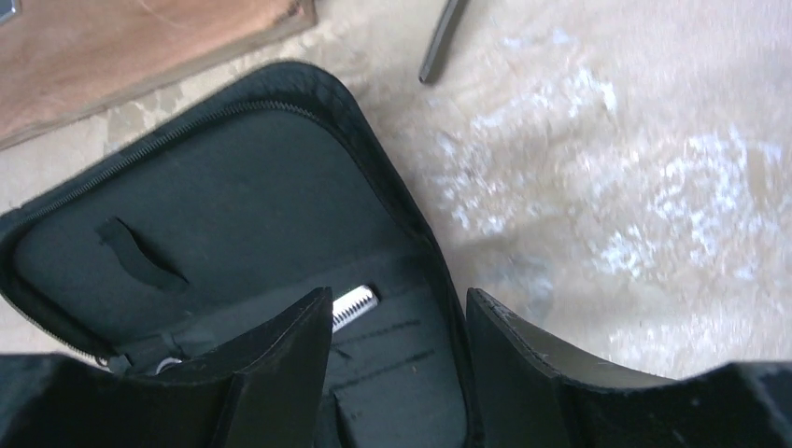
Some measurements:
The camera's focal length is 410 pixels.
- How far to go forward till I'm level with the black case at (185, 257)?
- Roughly 3.7 cm
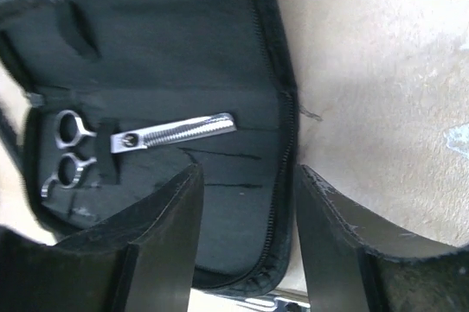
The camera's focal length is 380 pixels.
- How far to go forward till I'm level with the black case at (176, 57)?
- Roughly 7.9 cm
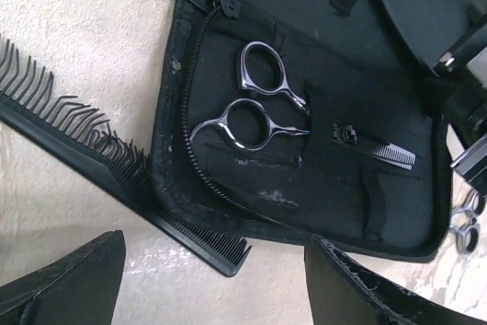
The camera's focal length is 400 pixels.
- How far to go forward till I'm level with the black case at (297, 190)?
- Roughly 5.0 cm
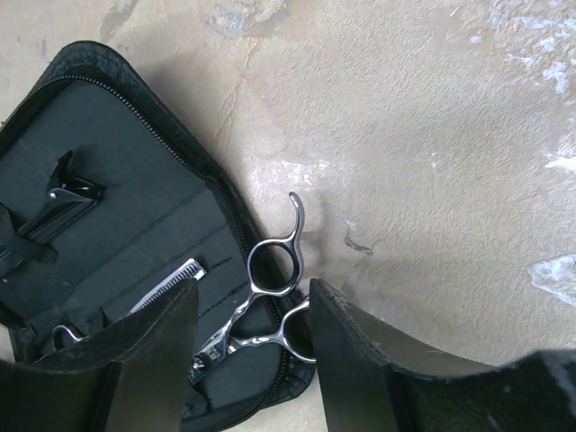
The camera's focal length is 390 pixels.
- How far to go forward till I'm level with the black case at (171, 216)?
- Roughly 5.7 cm
